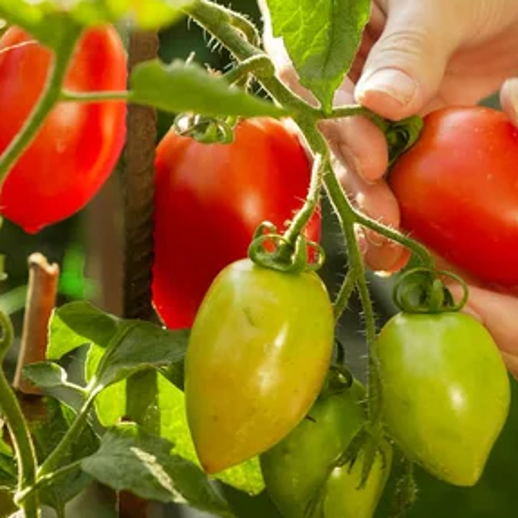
The yellow-green tomato at <255, 361> — depth? ~56.3 centimetres
How far away from the viewer does the surface at <360, 414> sit? ~60.8 centimetres
how far away is the surface at <401, 416> from the camera in this shot ~59.3 centimetres
What's the z-distance of the surface at <419, 410> from the camera? ~59.0 centimetres
Estimate the camera's range to the surface at <154, 343>. ~58.9 centimetres
If I drew a straight line from the yellow-green tomato at <255, 361> to the surface at <419, 410>, how long would it be? ~6.1 centimetres
